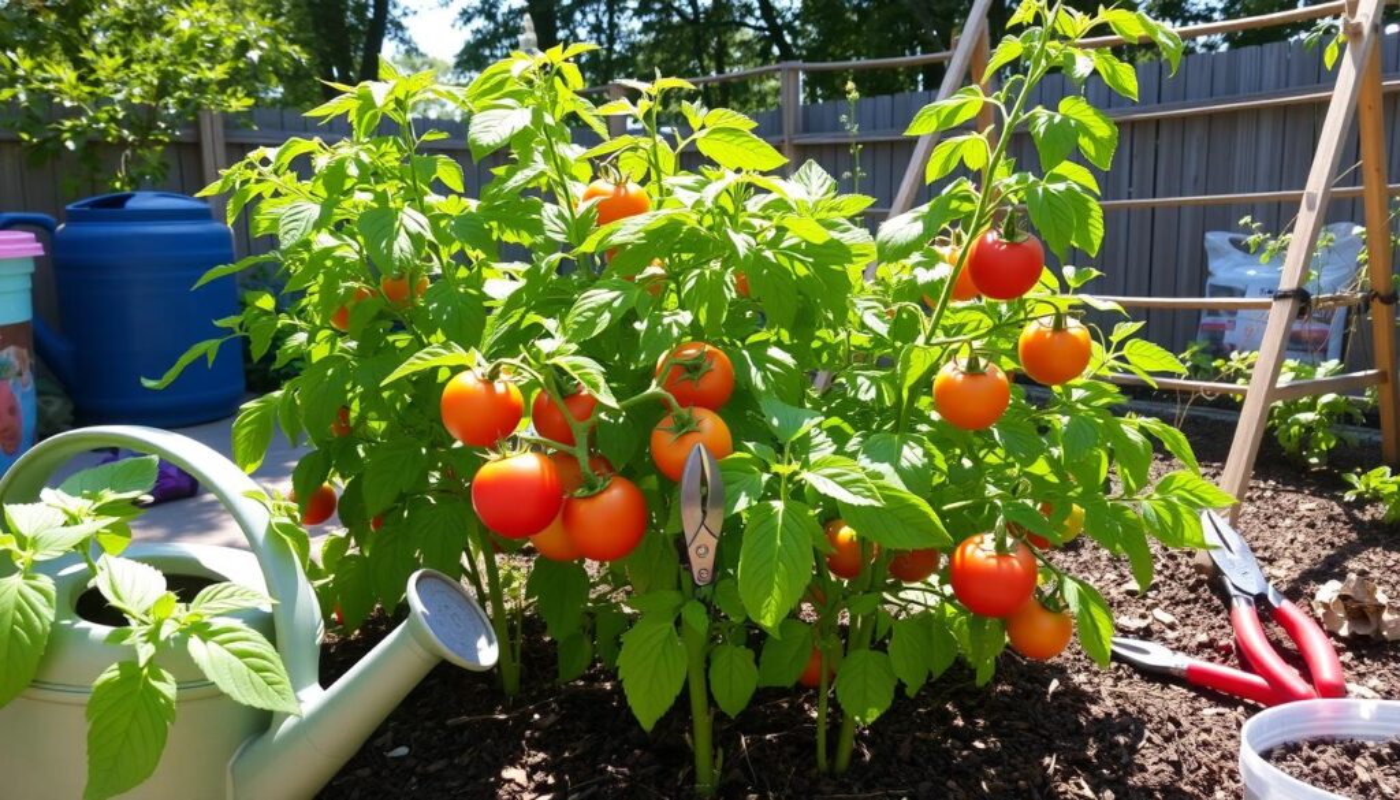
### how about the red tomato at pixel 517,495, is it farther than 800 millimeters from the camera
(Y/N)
Y

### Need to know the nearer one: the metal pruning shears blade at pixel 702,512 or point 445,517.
The metal pruning shears blade at pixel 702,512.

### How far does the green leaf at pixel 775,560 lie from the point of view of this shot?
Estimated at 119.1 centimeters.

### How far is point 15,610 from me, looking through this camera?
About 122.4 centimeters.

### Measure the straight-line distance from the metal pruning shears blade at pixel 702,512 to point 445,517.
About 46.2 centimeters apart.

